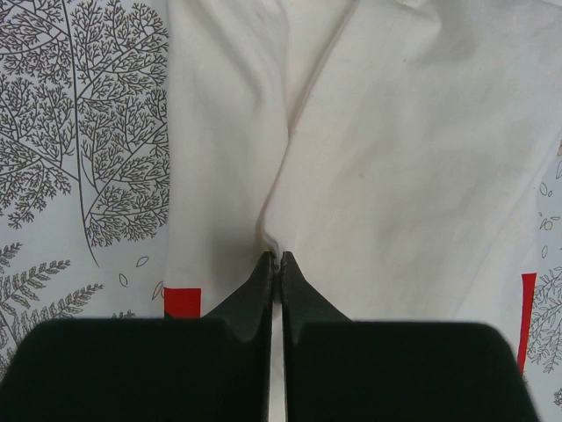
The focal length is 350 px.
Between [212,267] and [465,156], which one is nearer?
[212,267]

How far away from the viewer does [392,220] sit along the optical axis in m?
0.173

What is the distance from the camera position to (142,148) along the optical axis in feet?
0.514

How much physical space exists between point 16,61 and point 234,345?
166 millimetres

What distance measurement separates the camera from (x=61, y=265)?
6.09 inches

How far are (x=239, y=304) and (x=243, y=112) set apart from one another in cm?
9.0

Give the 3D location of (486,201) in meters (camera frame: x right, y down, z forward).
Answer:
(0.104, -0.007, 0.174)

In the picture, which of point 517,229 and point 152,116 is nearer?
point 152,116

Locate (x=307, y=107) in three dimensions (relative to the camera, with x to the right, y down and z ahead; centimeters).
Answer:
(1.2, -5.0, 16.1)

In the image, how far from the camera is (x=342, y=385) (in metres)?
0.030

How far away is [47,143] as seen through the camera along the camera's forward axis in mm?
148

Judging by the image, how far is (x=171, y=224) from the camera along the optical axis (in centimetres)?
14.7

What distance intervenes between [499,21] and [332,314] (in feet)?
0.598

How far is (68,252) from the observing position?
0.155 meters

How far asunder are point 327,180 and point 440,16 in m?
0.099

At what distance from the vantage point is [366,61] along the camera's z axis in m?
0.166

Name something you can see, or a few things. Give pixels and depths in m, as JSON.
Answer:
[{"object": "narrow red strip", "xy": [527, 317], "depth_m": 0.195}]
